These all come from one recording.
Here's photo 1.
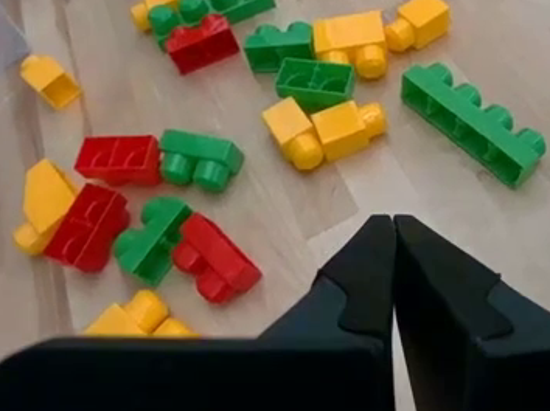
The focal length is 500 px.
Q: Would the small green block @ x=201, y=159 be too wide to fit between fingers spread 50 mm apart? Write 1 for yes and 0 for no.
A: 0
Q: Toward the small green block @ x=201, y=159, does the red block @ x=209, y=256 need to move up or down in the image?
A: Up.
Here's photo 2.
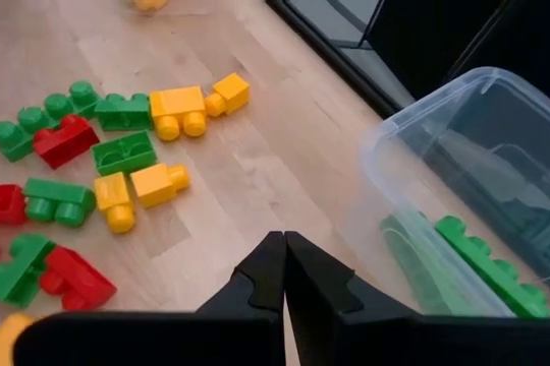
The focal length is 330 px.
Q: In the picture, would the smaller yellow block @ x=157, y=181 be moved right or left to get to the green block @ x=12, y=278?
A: Left.
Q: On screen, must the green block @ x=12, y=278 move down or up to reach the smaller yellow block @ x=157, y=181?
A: Up.
